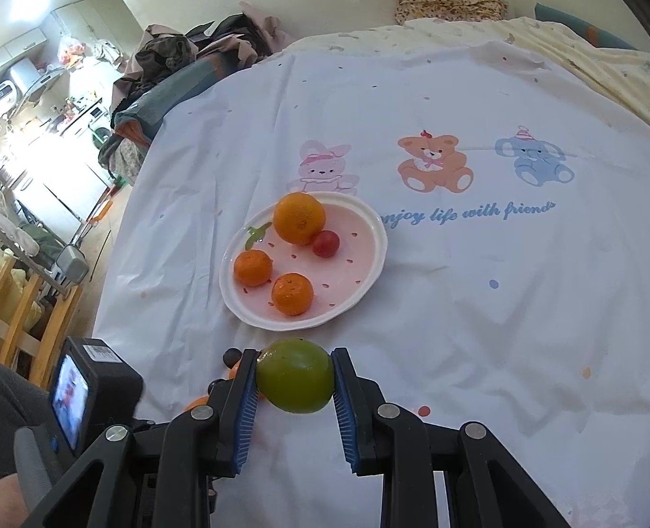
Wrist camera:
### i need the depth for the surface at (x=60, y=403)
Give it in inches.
4.0 in.

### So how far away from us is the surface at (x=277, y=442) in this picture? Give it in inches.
8.7 in.

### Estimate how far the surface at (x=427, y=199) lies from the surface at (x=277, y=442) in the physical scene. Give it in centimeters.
31.3 cm.

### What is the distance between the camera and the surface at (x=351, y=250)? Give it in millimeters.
337 mm.

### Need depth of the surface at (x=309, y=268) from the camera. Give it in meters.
0.340 m.

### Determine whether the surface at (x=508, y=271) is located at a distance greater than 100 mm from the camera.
Yes.

